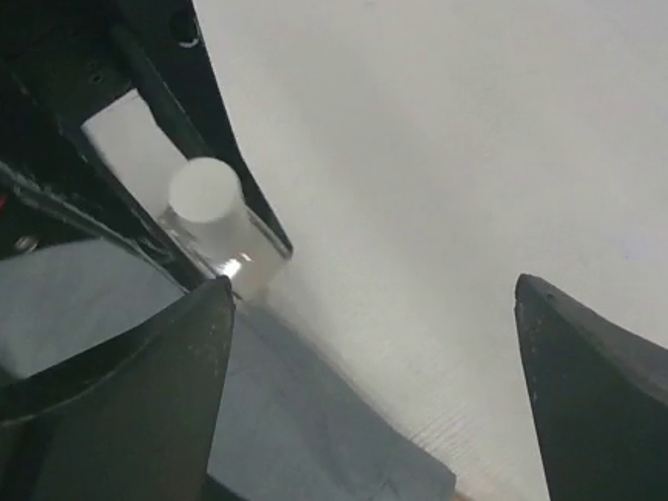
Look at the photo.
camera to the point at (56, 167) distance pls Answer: 15.0 cm
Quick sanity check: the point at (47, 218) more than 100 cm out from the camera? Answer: no
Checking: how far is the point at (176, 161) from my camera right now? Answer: 51.4 cm
